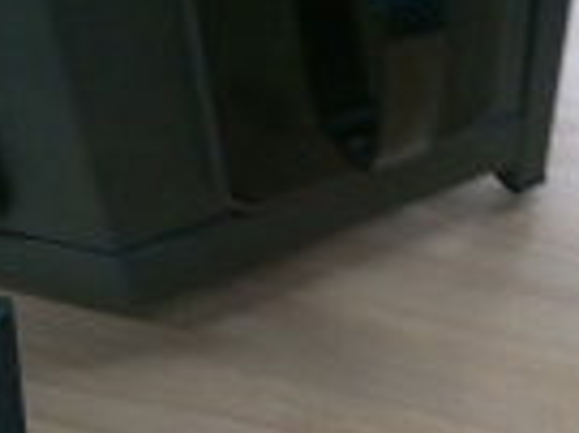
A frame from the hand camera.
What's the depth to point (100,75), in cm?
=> 18.8 cm.
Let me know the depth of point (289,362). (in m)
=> 0.241 m.
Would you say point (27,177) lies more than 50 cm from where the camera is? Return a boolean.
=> False
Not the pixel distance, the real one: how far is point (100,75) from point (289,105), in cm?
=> 4.3 cm.
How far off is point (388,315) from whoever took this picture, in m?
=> 0.251 m.
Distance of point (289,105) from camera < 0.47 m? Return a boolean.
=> True
